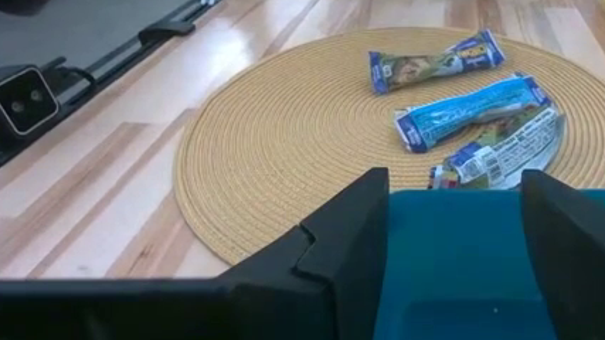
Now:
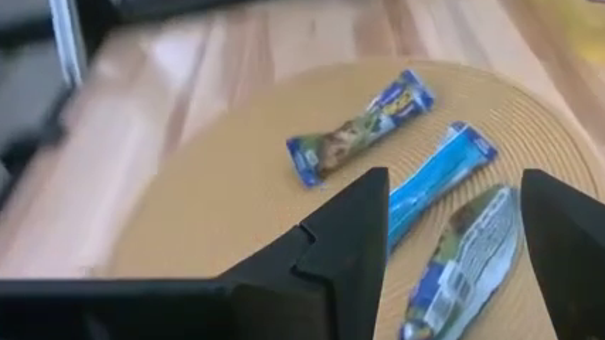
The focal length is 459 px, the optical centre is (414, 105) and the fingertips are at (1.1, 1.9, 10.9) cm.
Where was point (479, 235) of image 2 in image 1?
[519, 142]
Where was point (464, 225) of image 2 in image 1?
[506, 132]
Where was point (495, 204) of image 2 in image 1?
[539, 119]
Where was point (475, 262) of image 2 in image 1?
[510, 162]
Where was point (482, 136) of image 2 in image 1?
[540, 87]
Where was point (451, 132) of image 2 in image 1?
[512, 76]
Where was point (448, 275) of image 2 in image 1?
[484, 154]
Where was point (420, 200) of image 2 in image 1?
[472, 111]
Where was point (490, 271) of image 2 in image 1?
[522, 170]
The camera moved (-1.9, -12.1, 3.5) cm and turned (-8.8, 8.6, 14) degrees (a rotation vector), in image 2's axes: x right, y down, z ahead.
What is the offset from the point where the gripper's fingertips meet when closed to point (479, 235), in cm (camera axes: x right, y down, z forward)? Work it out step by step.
Same point in image 1: (519, 142)
Lens distortion: small
Corrected for the turn = (519, 142) rotated by (8.8, -8.6, -14) degrees = (446, 54)
Shift in y = 54 - 235 = -181 px
Pixels from centre = 54 - 105 = -51 px
Depth = (focal length * move down - pixels from centre * move ahead) / shift = (459 * (-12.1) - (-51) * 3.5) / (-181) = (-5553.9 - (-178.5)) / (-181) = -5375.4 / (-181) = 29.7 cm
Right of the camera = (x - centre x) * depth / focal length = (479 - 414) * 29.7 / 459 = 4.2 cm
Down from the camera = (y - centre y) * depth / focal length = (235 - 105) * 29.7 / 459 = 8.4 cm
Offset = (right, down, depth) - fingertips = (4.2, 8.4, 29.7) - (1.1, 1.9, 10.9) = (3.1, 6.5, 18.8) cm
Between the fingers? no
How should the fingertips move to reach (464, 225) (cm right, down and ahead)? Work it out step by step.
Same point in image 1: (506, 132)
Lens distortion: small
Corrected for the turn = (506, 132) rotated by (8.8, -8.6, -14) degrees = (432, 48)
Shift in y = 48 - 225 = -177 px
Pixels from centre = 48 - 105 = -57 px
Depth = (focal length * move down - pixels from centre * move ahead) / shift = (459 * (-12.1) - (-57) * 3.5) / (-177) = (-5553.9 - (-199.5)) / (-177) = -5354.4 / (-177) = 30.3 cm
Right of the camera = (x - centre x) * depth / focal length = (464 - 414) * 30.3 / 459 = 3.3 cm
Down from the camera = (y - centre y) * depth / focal length = (225 - 105) * 30.3 / 459 = 7.9 cm
Offset = (right, down, depth) - fingertips = (3.3, 7.9, 30.3) - (1.1, 1.9, 10.9) = (2.2, 6.0, 19.4) cm
Between the fingers? no
